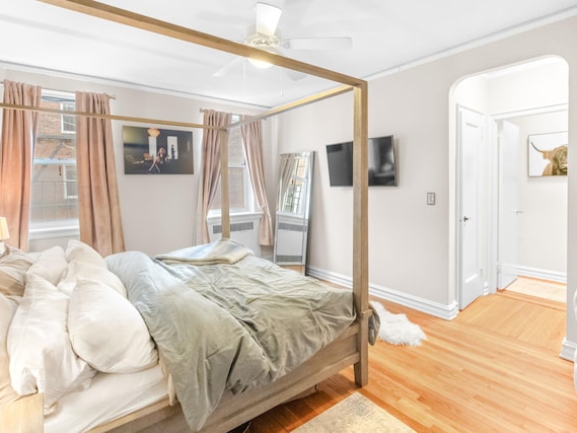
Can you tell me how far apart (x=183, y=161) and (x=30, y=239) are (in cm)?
177

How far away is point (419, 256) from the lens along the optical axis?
11.3 feet

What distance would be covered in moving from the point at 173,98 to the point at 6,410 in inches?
149

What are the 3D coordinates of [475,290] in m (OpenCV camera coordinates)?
(2.05, 0.81, 3.69)

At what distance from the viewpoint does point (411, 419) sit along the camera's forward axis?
1.90 metres

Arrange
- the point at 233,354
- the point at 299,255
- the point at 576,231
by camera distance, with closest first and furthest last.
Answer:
the point at 233,354
the point at 576,231
the point at 299,255

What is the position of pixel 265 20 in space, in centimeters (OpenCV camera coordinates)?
(-14, -119, 203)

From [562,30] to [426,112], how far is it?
111 centimetres

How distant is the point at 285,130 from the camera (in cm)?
492

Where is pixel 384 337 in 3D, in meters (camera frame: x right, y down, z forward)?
(0.82, 1.03, 2.86)

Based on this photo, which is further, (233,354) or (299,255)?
(299,255)

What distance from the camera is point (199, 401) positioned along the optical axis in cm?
135

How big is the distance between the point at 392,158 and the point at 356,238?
1728 millimetres

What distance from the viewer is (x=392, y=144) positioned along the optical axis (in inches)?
137

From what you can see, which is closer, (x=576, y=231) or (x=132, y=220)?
(x=576, y=231)

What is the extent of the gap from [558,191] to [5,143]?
615 cm

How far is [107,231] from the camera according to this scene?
11.6 feet

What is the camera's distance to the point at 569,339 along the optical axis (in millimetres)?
2469

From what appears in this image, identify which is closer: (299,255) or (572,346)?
(572,346)

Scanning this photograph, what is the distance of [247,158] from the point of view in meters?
4.77

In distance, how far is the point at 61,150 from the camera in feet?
11.6

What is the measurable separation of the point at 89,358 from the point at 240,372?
1.98 feet

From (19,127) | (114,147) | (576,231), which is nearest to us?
(576,231)
